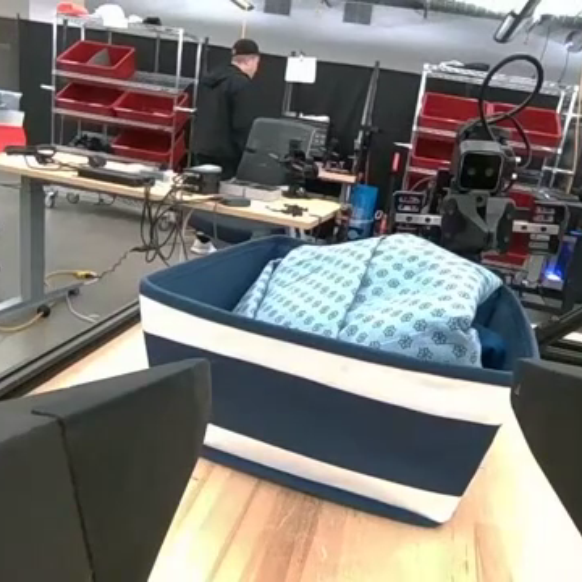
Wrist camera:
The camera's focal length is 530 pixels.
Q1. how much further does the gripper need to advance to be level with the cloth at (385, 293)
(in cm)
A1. Around 29.8 centimeters.

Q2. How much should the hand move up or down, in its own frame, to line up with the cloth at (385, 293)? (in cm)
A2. Down: 8.6 centimeters.

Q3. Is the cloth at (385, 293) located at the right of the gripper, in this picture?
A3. Yep.

